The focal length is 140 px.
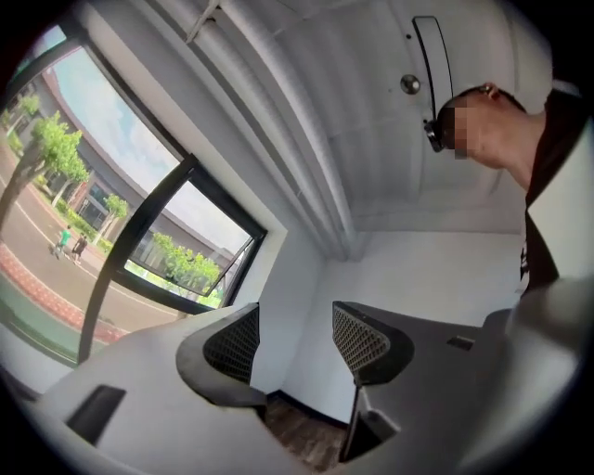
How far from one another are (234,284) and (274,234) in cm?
58.6

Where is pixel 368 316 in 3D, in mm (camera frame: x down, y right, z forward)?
(54, 49, 80)

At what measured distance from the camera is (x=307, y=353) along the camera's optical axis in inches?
54.39

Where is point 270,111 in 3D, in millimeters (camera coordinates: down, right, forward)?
(-688, -137, 612)

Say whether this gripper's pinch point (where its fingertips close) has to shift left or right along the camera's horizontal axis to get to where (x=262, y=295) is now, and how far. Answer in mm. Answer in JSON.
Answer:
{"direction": "left", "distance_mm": 264}

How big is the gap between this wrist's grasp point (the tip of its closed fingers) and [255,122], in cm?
98.7

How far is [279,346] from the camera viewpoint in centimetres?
118.9

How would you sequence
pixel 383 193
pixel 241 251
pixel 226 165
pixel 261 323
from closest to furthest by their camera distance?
pixel 226 165 → pixel 261 323 → pixel 241 251 → pixel 383 193

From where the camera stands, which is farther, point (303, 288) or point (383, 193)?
point (383, 193)

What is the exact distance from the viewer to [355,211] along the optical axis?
94.71 inches

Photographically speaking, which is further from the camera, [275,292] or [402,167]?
[402,167]

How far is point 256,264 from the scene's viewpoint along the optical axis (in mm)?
1206

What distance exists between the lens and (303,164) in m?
0.890

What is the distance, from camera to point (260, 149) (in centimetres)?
87.4

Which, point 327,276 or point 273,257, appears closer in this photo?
point 273,257

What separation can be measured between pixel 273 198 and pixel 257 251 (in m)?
0.533

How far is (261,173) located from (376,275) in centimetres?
171.3

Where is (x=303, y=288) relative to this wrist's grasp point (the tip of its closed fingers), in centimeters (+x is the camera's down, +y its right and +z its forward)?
(53.4, 8.8, 144.2)

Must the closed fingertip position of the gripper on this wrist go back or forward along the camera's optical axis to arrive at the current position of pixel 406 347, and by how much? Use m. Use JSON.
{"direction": "back", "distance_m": 0.063}

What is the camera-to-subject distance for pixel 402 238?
1.680 metres

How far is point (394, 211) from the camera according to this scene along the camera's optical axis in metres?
2.014

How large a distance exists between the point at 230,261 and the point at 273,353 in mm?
987

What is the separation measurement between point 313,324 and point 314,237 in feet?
3.608

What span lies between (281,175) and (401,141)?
69.09 inches

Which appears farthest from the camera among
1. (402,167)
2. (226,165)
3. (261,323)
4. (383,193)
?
(383,193)

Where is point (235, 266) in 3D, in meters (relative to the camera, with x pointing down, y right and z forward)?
(0.286, -0.577, 1.268)

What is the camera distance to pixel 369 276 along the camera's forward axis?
163.0 centimetres
